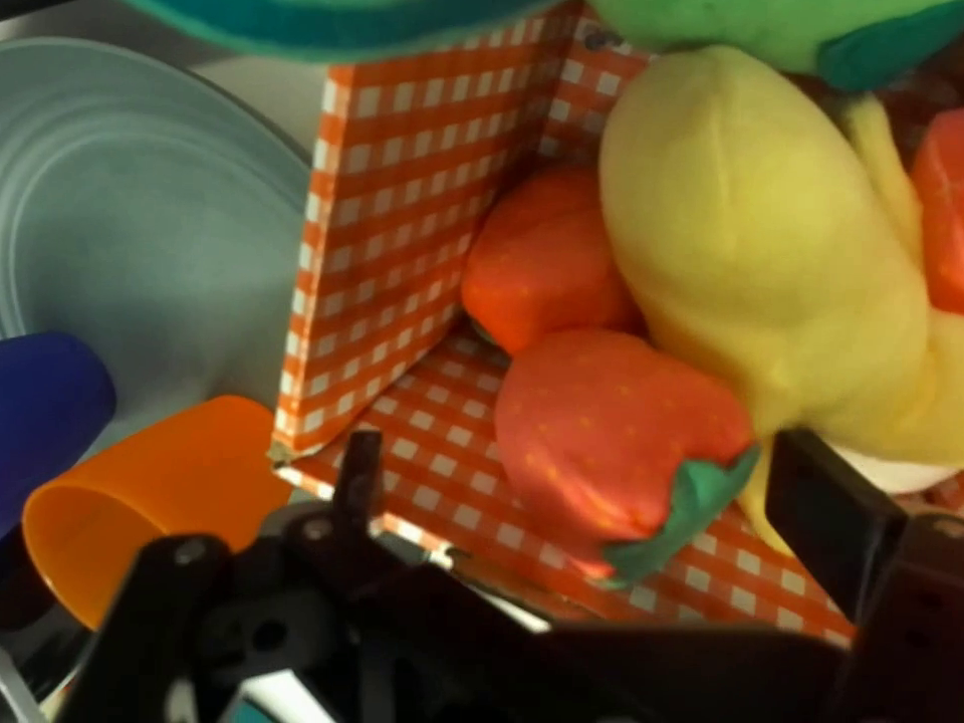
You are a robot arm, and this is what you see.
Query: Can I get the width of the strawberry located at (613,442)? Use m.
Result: Best guess: 0.052 metres.
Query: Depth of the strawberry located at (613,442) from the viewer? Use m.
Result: 0.140 metres, roughly.
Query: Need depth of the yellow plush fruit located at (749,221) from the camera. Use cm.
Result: It's about 12.6 centimetres away.
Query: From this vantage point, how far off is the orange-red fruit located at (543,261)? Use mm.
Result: The orange-red fruit located at (543,261) sits about 171 millimetres away.
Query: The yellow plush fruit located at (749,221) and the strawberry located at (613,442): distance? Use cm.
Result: It comes to 4.6 centimetres.
